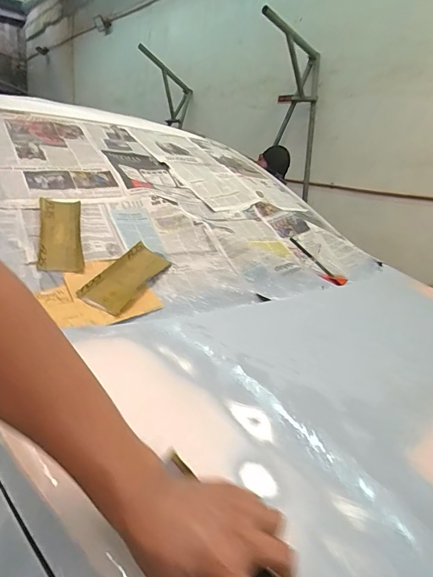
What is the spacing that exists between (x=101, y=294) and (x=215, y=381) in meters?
0.308

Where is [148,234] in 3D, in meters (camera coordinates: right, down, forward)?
(-0.169, -0.134, 0.945)

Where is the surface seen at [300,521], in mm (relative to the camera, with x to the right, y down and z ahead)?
(93, 258, 419)

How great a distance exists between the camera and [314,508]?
0.436 metres

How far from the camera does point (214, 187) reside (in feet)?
3.995

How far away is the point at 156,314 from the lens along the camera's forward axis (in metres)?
0.756

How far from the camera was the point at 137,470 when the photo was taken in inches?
12.93

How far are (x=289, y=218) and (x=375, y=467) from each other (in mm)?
922

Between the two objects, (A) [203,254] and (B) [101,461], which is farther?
(A) [203,254]

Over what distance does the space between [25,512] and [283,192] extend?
1.386m

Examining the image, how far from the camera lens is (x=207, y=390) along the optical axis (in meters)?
0.553

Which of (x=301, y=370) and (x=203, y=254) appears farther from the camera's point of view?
(x=203, y=254)

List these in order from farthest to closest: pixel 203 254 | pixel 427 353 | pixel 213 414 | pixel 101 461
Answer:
pixel 203 254
pixel 427 353
pixel 213 414
pixel 101 461

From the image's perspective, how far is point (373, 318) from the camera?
0.907 m

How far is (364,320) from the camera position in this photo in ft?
2.890

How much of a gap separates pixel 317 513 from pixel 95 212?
2.549 ft

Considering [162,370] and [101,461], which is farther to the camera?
[162,370]

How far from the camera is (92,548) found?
366 mm

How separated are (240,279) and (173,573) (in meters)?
0.692

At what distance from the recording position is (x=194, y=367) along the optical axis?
1.950 ft

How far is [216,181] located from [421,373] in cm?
88.7

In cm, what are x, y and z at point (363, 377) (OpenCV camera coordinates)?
(25.2, 15.2, 65.0)

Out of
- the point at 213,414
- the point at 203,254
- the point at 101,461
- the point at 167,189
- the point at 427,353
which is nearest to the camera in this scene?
the point at 101,461
